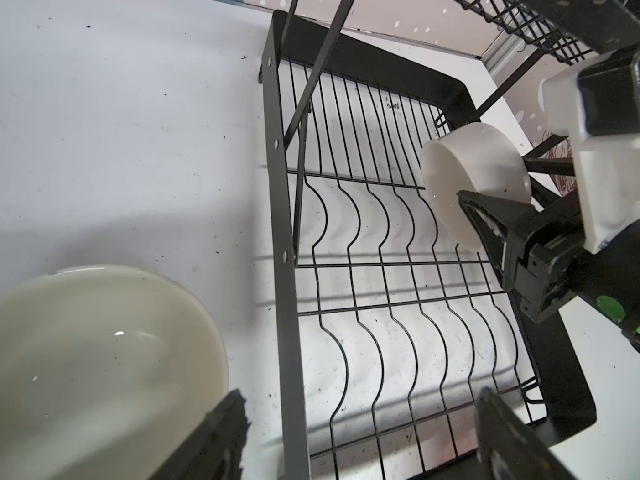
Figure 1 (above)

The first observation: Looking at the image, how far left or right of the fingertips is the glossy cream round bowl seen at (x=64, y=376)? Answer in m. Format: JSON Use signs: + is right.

{"right_m": -0.16}

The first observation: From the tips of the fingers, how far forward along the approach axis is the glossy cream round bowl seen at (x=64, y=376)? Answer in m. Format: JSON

{"estimate_m": 0.06}

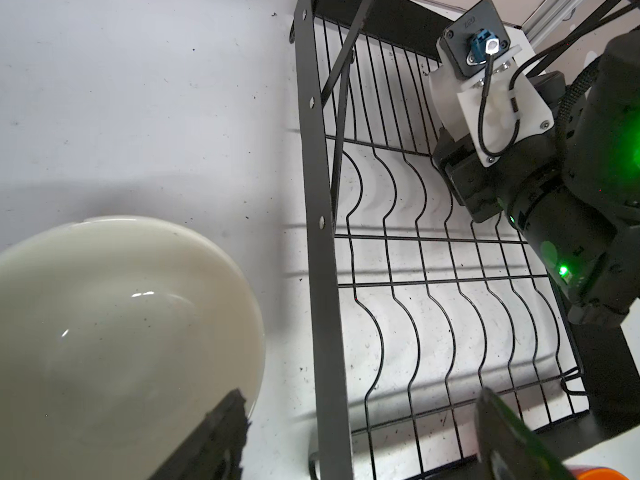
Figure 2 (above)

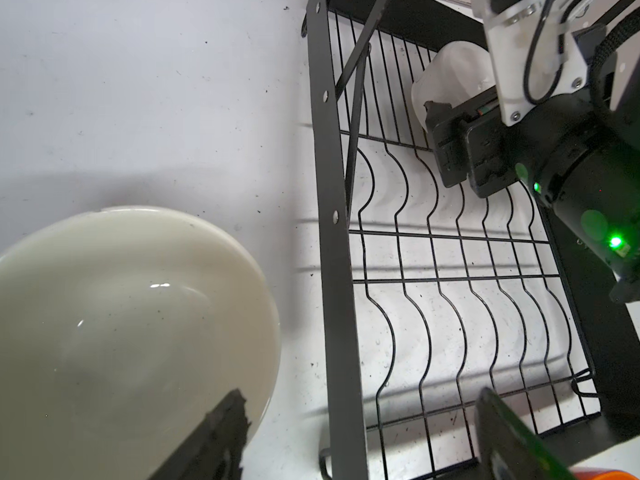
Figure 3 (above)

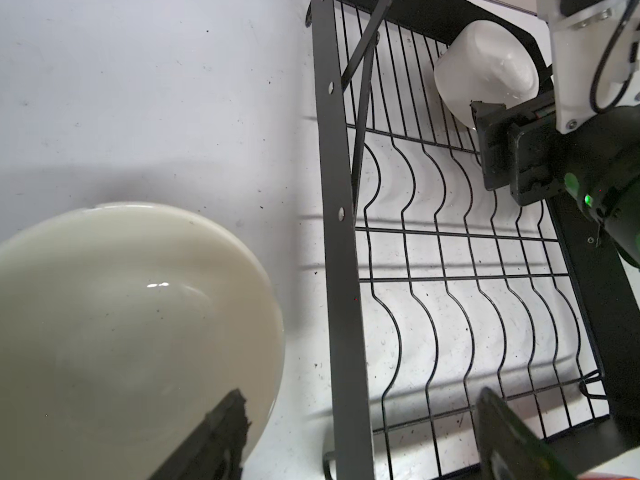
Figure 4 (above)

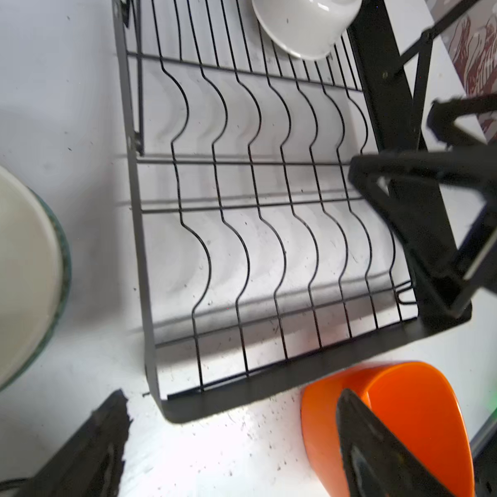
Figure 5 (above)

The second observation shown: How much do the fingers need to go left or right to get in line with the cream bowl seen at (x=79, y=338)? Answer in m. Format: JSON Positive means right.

{"right_m": -0.14}

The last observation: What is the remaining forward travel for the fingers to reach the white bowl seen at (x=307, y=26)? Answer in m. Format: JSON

{"estimate_m": 0.27}

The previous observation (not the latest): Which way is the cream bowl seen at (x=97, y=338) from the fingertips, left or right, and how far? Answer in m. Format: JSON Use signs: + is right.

{"right_m": -0.13}

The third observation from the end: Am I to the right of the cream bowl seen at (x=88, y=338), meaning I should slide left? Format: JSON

{"estimate": true}

